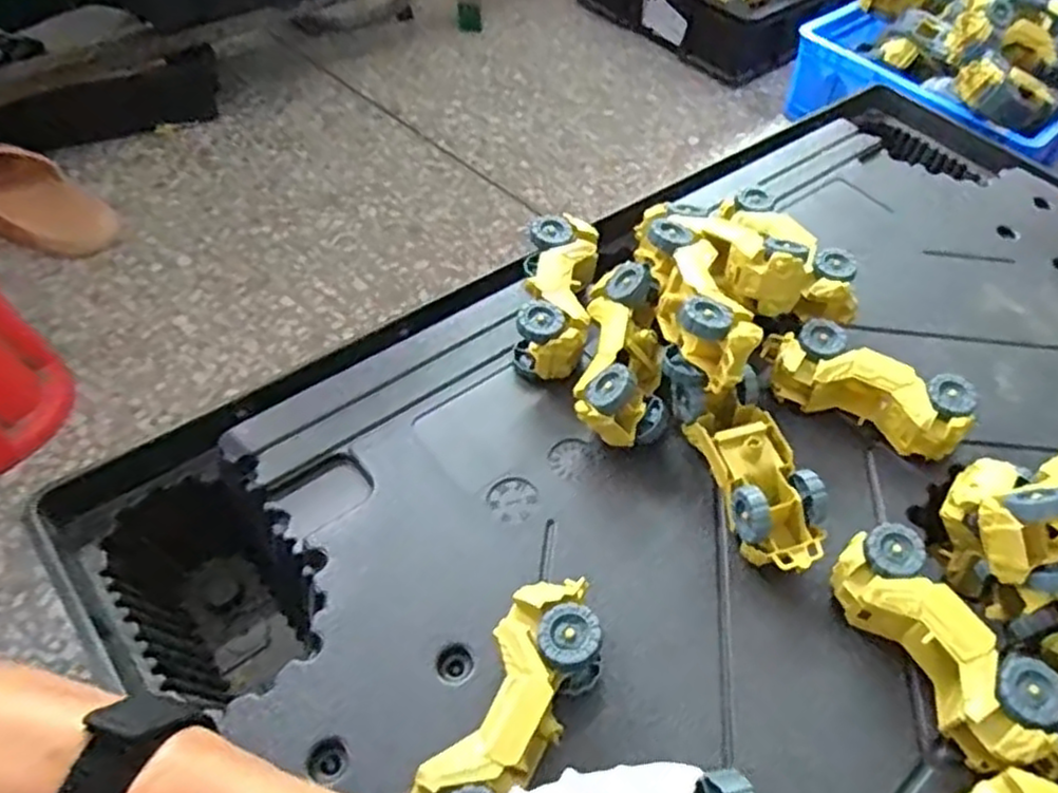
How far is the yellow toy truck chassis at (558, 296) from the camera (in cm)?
67.1
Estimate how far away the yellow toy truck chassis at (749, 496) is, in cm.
55.8
